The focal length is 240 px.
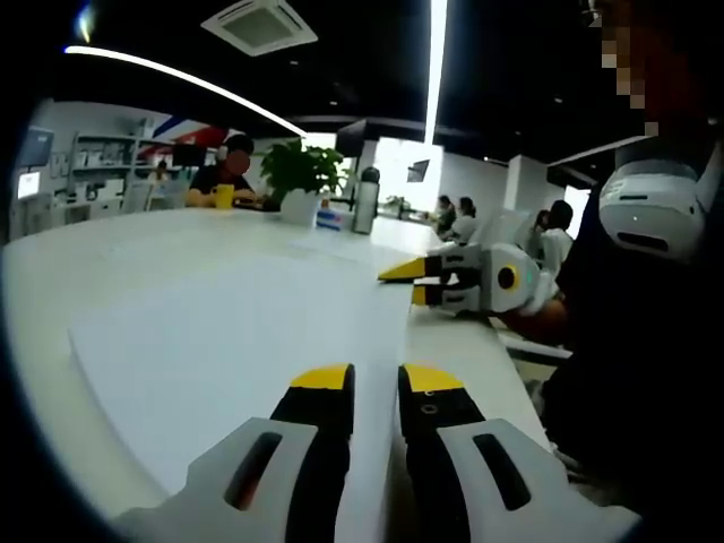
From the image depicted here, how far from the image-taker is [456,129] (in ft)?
13.770

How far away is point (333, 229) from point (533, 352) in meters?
0.703

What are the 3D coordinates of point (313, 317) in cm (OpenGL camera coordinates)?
(-5.2, -4.6, -20.3)

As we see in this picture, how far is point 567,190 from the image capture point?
12.397 feet

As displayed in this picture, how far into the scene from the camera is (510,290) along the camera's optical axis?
219mm

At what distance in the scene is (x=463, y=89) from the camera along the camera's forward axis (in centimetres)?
270.3

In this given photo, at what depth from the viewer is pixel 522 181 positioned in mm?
4095

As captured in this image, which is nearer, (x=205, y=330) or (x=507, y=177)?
(x=205, y=330)

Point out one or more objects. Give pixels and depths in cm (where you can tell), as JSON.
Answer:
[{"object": "smooth white table", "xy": [136, 260]}, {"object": "thin flat sheet", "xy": [238, 351], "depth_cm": 14.0}]

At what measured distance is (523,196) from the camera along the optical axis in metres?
4.138

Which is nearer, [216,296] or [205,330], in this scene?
[205,330]

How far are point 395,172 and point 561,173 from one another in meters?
4.021

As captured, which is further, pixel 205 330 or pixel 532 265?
pixel 532 265

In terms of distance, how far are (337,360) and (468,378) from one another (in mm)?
102

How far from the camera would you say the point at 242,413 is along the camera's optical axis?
3.68 inches

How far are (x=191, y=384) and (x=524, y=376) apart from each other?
0.461 metres

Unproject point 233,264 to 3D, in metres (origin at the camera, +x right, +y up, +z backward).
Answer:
(-0.199, 0.002, -0.300)

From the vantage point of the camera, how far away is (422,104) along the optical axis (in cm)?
354.3
